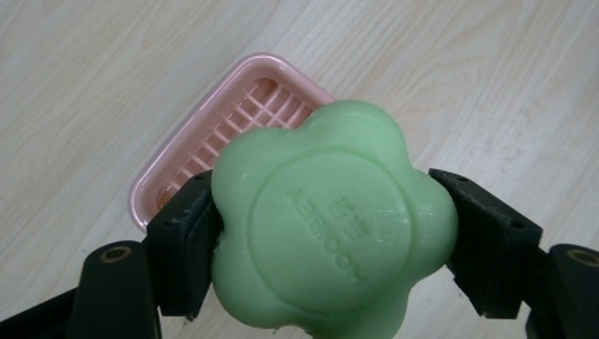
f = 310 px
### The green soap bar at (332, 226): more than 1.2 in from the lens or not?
Yep.

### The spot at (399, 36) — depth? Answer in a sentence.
The distance from the camera to the spot at (399, 36) is 8.4 in.

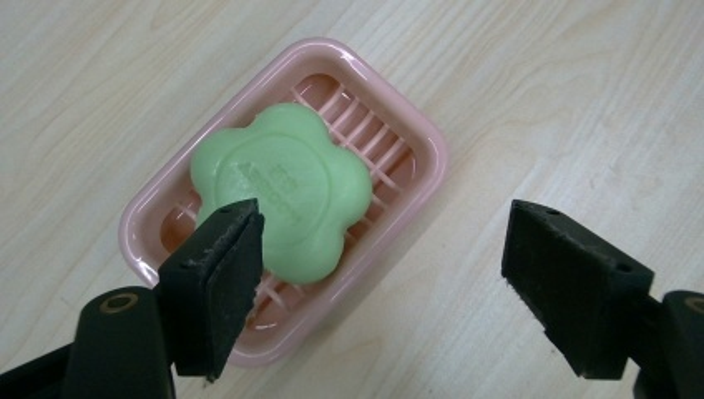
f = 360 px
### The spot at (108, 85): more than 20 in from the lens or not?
Nope.

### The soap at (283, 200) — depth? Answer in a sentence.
The distance from the camera to the soap at (283, 200) is 4.7 in.

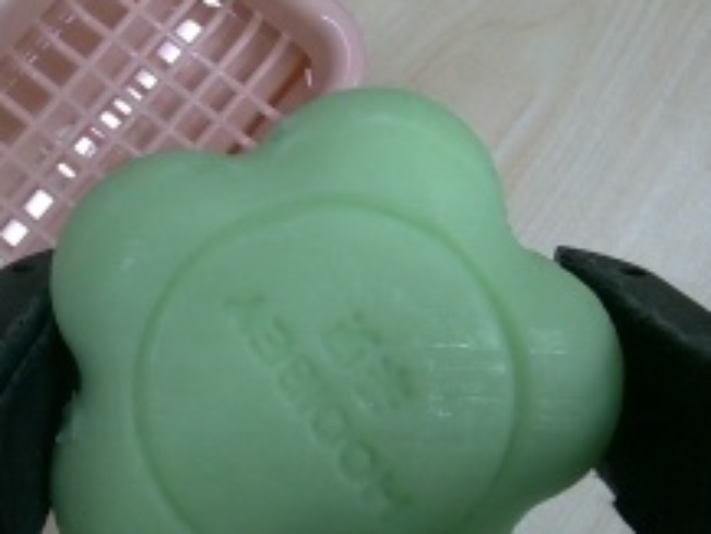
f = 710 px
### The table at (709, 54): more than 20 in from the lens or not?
Nope.

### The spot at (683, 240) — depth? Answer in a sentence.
The distance from the camera to the spot at (683, 240) is 8.3 in.

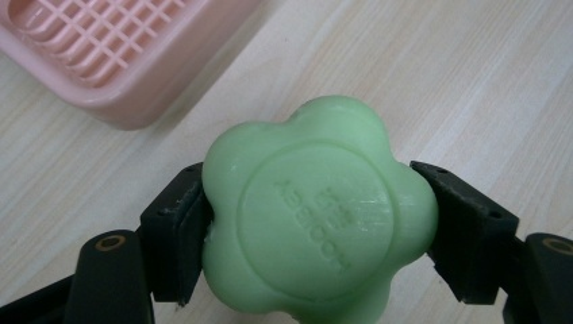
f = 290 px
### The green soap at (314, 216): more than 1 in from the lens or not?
Yep.

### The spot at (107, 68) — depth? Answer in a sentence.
The distance from the camera to the spot at (107, 68) is 5.4 in.

